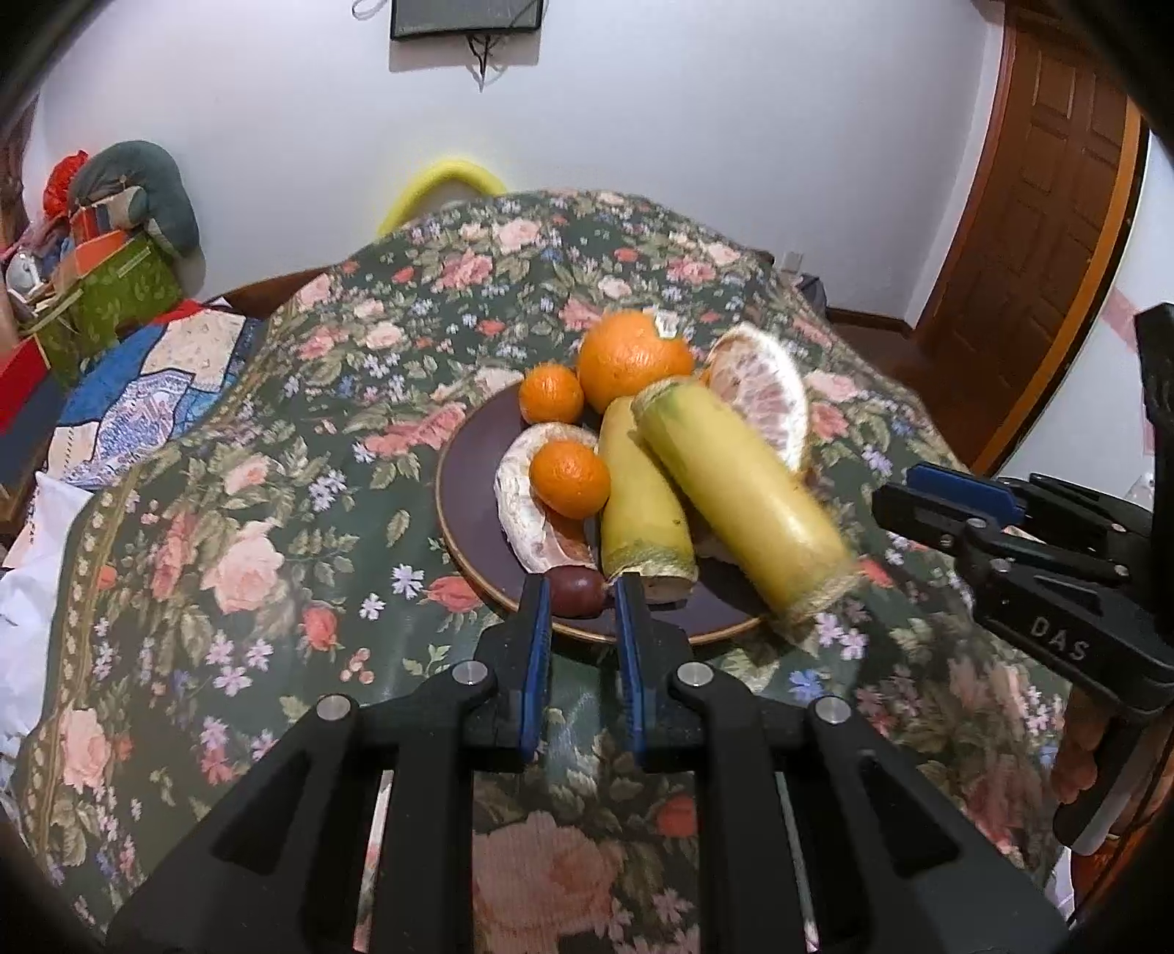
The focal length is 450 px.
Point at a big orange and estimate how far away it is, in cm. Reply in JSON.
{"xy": [625, 352], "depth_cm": 23.2}
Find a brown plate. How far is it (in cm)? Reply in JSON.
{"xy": [723, 604], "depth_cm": 16.9}
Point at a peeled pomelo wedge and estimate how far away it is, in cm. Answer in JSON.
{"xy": [544, 541], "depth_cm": 17.5}
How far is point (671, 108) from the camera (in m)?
1.018
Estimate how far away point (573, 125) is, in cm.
102.6
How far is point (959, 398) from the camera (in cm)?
149.5
